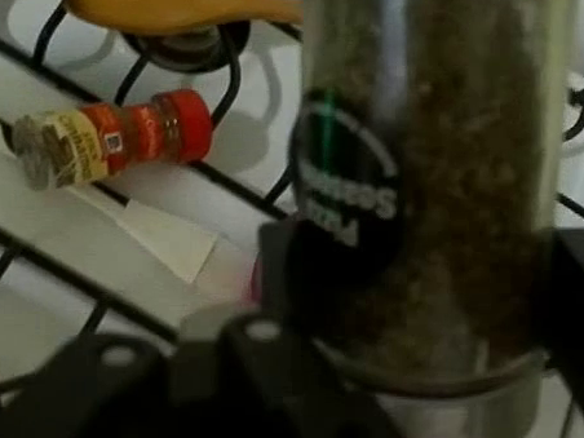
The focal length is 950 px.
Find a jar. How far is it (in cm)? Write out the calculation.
Pixel: (78, 145)
Endpoints: (17, 156), (210, 122)
Size in the image = sqrt((210 - 17)**2 + (156 - 122)**2) = 196 px
True size ~ 11.7 cm
Depth = focal length * true size / size in the image = 950 * 11.7 / 196 = 56.7 cm
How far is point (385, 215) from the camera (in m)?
0.14
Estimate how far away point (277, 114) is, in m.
0.66
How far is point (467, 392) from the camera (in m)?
0.15
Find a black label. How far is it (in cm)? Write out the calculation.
Pixel: (348, 177)
Endpoints: (337, 98), (359, 278)
Size in the image = sqrt((359 - 337)**2 + (278 - 98)**2) = 181 px
True size ~ 2.7 cm
Depth = focal length * true size / size in the image = 950 * 2.7 / 181 = 14.2 cm
